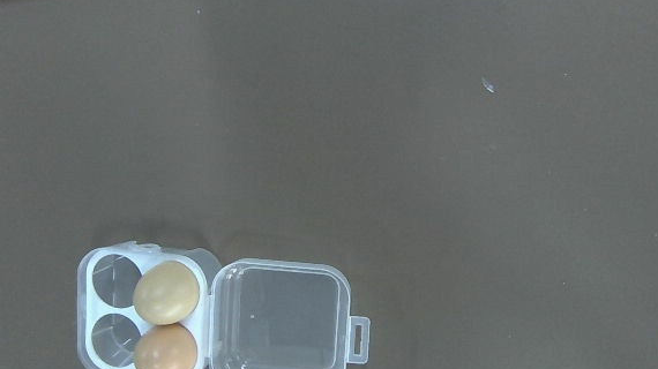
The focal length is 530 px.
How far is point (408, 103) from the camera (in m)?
0.384
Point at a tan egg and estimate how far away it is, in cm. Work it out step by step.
Pixel: (167, 292)
Edges: (150, 269), (182, 317)
Apparent span = √((182 − 150)² + (317 − 269)²) = 58 px
True span ≈ 4.1 cm
Distance = focal length × true span ÷ apparent span = 530 × 4.1 ÷ 58 = 37.5 cm
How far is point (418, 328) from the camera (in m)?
0.404
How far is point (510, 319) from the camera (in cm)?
39.3
